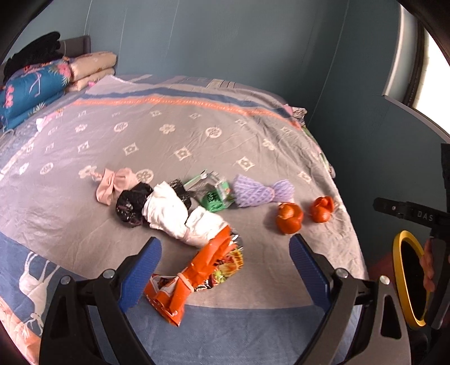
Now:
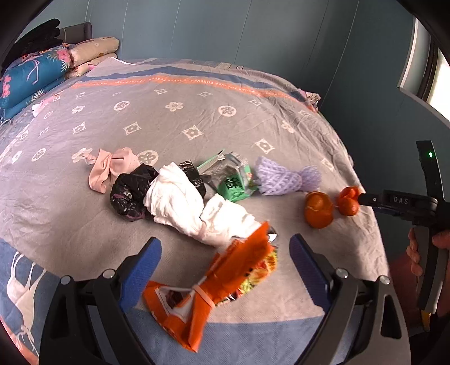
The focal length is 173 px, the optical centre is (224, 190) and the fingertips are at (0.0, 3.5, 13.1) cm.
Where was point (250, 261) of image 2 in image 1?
[217, 254]
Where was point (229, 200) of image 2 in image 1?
[209, 211]
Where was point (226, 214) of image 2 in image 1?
[206, 222]
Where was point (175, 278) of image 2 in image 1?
[165, 270]
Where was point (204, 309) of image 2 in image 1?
[185, 291]
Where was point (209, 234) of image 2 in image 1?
[192, 237]
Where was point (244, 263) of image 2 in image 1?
[212, 256]
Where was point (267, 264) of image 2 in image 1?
[234, 259]
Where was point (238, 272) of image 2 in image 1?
[208, 262]
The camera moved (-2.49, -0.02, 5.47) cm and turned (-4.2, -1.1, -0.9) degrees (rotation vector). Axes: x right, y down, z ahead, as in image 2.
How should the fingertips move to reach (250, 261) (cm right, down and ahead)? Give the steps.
Same point in image 1: (217, 254)
Lens distortion: too large to triangulate
Estimated depth ~ 12.3 cm
Right of the camera ~ 1.9 cm
Down from the camera ~ 5.4 cm
From the fingertips = (right, down, depth) - fingertips = (1.9, 5.4, 12.3) - (0.0, 3.5, 13.1) = (1.9, 1.9, -0.8) cm
Is that point where the fingertips would close? maybe
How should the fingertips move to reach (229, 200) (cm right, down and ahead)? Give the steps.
Same point in image 1: (209, 211)
Lens distortion: small
Without the rotation = (209, 211) rotated by (4.2, 1.1, 0.9) degrees = (212, 198)
Disparity in x = 212 - 229 = -17 px
Pixels from centre = 212 - 224 = -12 px
Depth = (focal length * move right - pixels from centre * move ahead) / disparity = (173 * (-2.49) - (-12) * 5.47) / (-17) = (-430.77 - (-65.64)) / (-17) = -365.13 / (-17) = 21.5 cm
Right of the camera = (x - centre x) * depth / focal length = (229 - 224) * 21.5 / 173 = 0.6 cm
Down from the camera = (y - centre y) * depth / focal length = (200 - 190) * 21.5 / 173 = 1.2 cm
From the fingertips = (right, down, depth) - fingertips = (0.6, 1.2, 21.5) - (0.0, 3.5, 13.1) = (0.6, -2.3, 8.4) cm
Is that point where the fingertips would close? no
